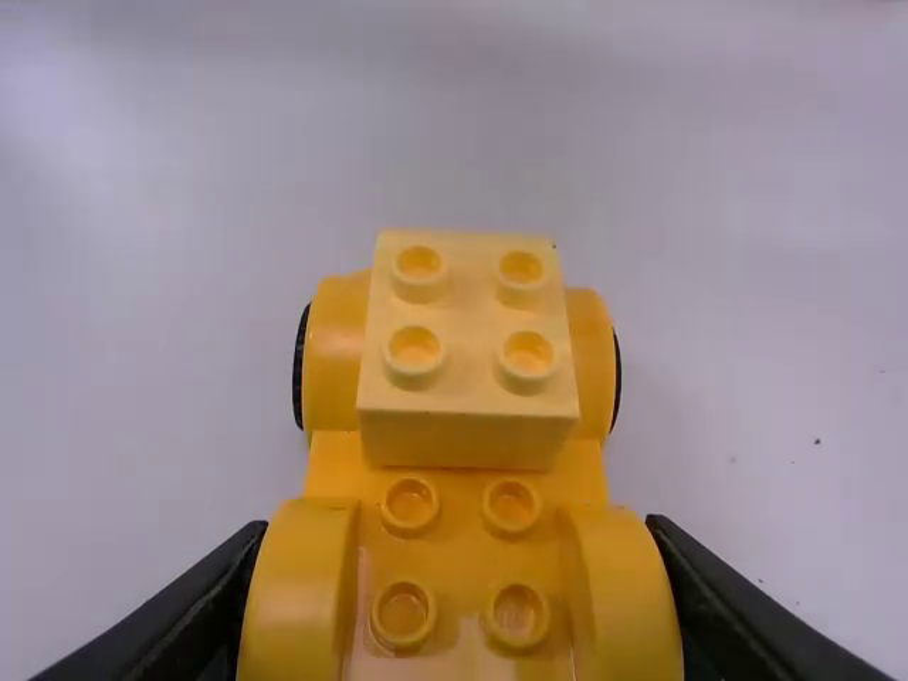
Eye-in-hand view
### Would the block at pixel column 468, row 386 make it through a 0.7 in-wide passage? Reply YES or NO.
NO

